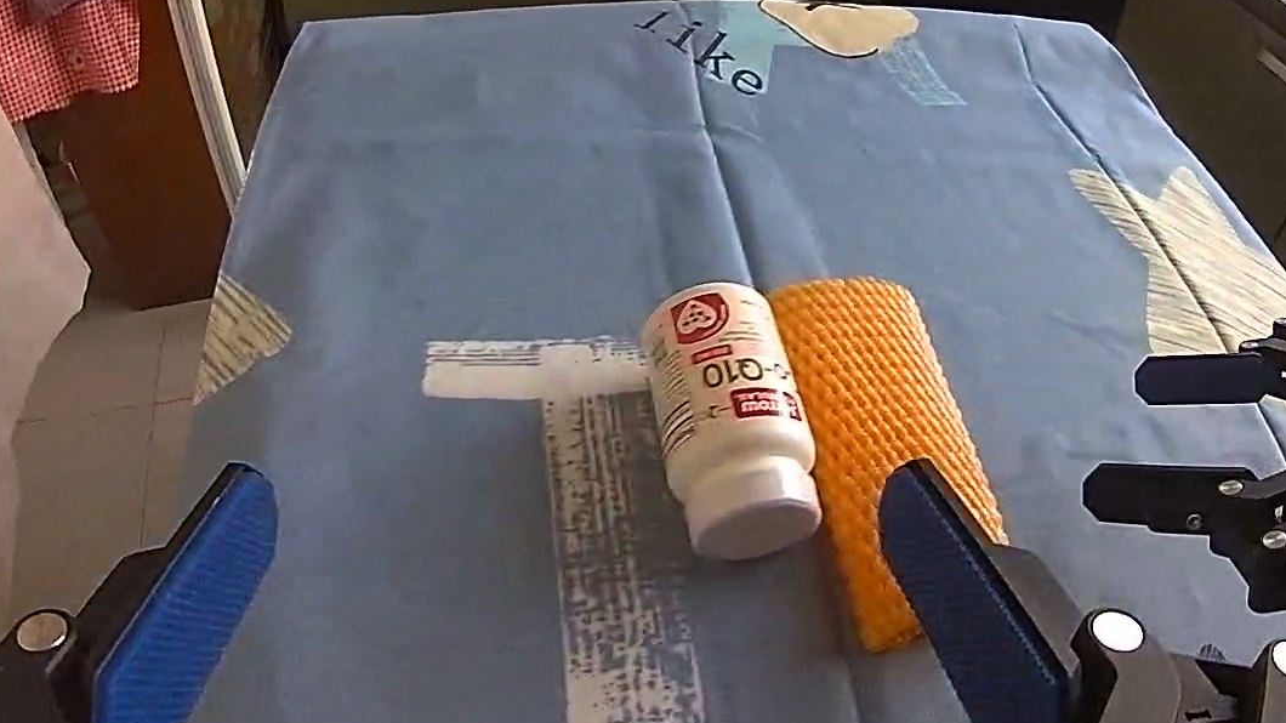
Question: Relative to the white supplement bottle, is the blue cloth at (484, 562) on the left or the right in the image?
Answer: left

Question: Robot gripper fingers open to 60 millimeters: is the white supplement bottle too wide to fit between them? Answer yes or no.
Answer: no

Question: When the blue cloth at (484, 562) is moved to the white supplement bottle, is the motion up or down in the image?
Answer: up

